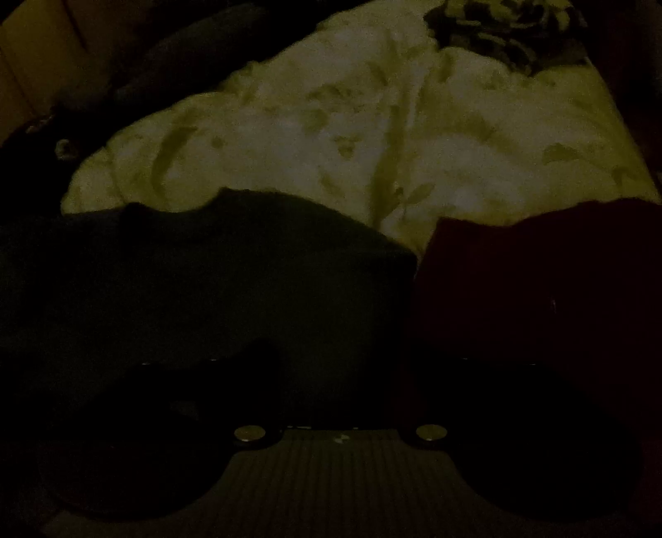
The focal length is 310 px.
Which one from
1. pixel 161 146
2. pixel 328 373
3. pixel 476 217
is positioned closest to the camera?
pixel 328 373

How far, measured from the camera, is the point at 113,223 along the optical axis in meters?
0.210

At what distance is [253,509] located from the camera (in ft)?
0.138

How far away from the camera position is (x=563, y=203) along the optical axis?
168mm

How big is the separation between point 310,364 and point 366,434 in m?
0.070

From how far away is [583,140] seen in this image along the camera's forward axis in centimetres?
19.8

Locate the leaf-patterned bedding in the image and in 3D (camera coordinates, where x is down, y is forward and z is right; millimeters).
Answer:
(352,136), at (-120, 246, 12)

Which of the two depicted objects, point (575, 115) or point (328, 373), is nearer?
point (328, 373)

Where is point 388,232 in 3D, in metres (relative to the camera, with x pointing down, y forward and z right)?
(-0.027, 0.185, 0.030)

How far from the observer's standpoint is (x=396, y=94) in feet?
0.890

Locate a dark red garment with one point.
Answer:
(537, 282)

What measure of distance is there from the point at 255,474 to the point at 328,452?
0.017 meters

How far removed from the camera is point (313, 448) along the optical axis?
0.197 ft

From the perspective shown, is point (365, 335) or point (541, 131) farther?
point (541, 131)

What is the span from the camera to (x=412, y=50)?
1.001 feet

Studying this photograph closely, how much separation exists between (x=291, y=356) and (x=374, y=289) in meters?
0.051

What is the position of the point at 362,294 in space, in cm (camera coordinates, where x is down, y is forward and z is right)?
(0.8, 14.9, 1.2)

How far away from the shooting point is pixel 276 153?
0.240 metres

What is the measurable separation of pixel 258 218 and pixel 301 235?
0.118 ft
